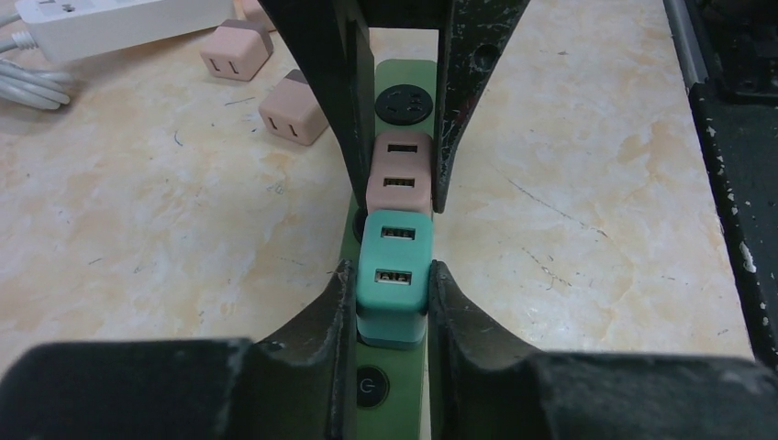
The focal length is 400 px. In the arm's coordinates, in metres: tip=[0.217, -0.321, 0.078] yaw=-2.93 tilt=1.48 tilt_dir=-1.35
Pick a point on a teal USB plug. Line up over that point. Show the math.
Teal USB plug: pixel (395, 256)
Where the gripper would land: (395, 271)
Offset right in the picture ≈ 0.002 m
Offset up in the picture ≈ -0.001 m
Picture right, in the arm's axes = (cos(yaw), sin(yaw)) = (cos(-2.93), sin(-2.93)) = (-0.978, -0.210)
Picture up, in the arm's axes = (-sin(yaw), cos(yaw)) = (0.210, -0.978)
Move = offset right * picture right + offset up * picture up = 0.002 * (-0.978, -0.210) + (-0.001) * (0.210, -0.978) = (-0.002, 0.001) m
Target = tip + move = (0.217, -0.321) + (-0.002, 0.001) = (0.215, -0.320) m
Distance to move = sqrt((-0.002)^2 + 0.001^2) = 0.002 m
Lined up already (within 0.02 m)? 0.002 < 0.02, so yes
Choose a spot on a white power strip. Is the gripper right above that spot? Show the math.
White power strip: pixel (79, 27)
Where the gripper would land: (395, 271)
Offset right in the picture ≈ -0.247 m
Offset up in the picture ≈ 0.227 m
Picture right, in the arm's axes = (cos(yaw), sin(yaw)) = (cos(-2.93), sin(-2.93)) = (-0.978, -0.210)
Picture up, in the arm's axes = (-sin(yaw), cos(yaw)) = (0.210, -0.978)
Move = offset right * picture right + offset up * picture up = -0.247 * (-0.978, -0.210) + 0.227 * (0.210, -0.978) = (0.289, -0.170) m
Target = tip + move = (0.217, -0.321) + (0.289, -0.170) = (0.506, -0.491) m
Distance to move = sqrt(0.289^2 + (-0.170)^2) = 0.335 m
Lined up (within 0.02 m)? 0.335 >= 0.02, so no
